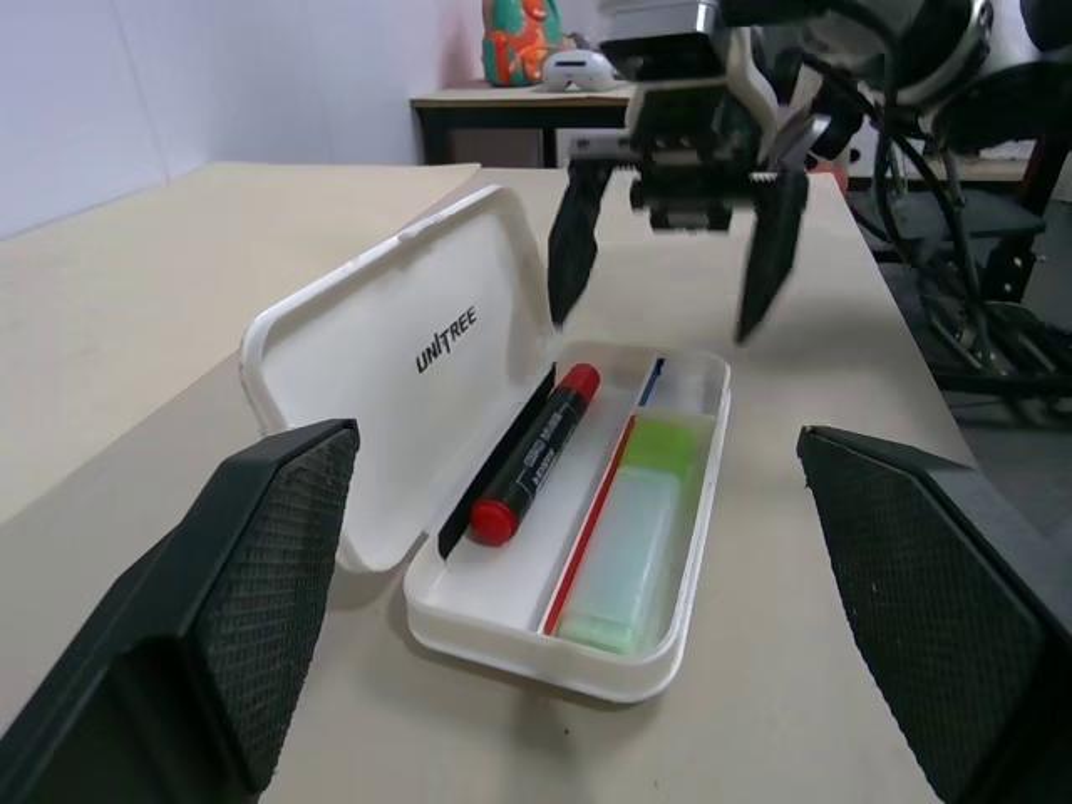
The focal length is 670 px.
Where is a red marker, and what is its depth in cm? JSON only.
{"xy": [499, 510], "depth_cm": 21.5}
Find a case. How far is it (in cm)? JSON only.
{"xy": [426, 342], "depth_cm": 22.8}
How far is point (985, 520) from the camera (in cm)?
6.7
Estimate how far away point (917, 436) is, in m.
0.286
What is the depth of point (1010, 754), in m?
0.060
